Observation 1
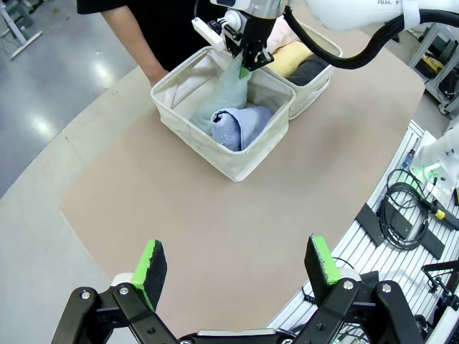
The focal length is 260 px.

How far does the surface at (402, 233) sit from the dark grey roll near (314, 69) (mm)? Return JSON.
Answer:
{"answer_mm": 586}
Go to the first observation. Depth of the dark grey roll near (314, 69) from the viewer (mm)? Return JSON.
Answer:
{"answer_mm": 626}
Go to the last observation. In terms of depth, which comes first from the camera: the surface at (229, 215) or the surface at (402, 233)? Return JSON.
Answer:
{"answer": "surface at (229, 215)"}
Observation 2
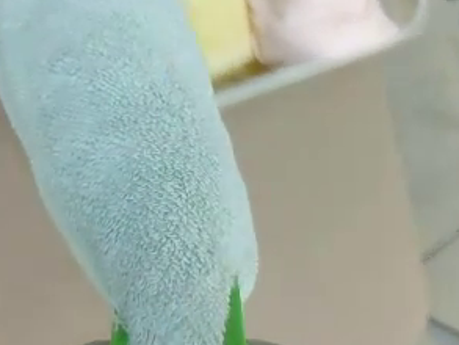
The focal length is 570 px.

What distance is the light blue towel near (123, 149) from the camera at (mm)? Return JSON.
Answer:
{"answer_mm": 130}
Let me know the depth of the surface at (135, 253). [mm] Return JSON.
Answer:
{"answer_mm": 121}
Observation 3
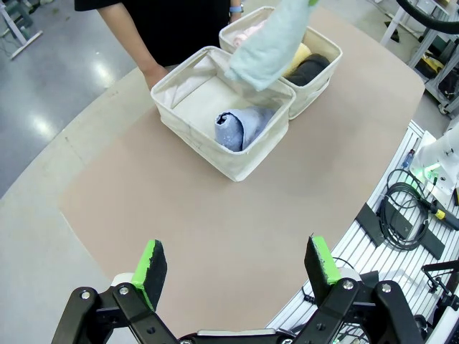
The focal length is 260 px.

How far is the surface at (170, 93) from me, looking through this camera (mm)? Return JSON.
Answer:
{"answer_mm": 642}
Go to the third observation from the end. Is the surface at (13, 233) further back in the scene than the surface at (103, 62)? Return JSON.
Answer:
{"answer": false}
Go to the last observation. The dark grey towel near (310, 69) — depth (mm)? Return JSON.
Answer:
{"answer_mm": 626}
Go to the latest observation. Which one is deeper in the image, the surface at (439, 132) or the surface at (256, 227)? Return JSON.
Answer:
{"answer": "surface at (439, 132)"}
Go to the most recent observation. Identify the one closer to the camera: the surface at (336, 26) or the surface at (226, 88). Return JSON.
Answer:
{"answer": "surface at (226, 88)"}
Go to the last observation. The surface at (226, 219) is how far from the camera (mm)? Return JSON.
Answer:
{"answer_mm": 585}
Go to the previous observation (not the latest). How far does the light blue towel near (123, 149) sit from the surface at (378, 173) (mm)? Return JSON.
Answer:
{"answer_mm": 492}
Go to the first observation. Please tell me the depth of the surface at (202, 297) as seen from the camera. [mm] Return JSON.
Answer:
{"answer_mm": 525}
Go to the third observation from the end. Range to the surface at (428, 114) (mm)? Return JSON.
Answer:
{"answer_mm": 1782}
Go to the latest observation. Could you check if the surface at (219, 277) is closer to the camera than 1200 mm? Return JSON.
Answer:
{"answer": true}
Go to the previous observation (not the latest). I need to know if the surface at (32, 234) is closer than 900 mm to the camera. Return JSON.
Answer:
{"answer": true}
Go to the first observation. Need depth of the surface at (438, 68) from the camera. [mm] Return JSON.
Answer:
{"answer_mm": 1707}
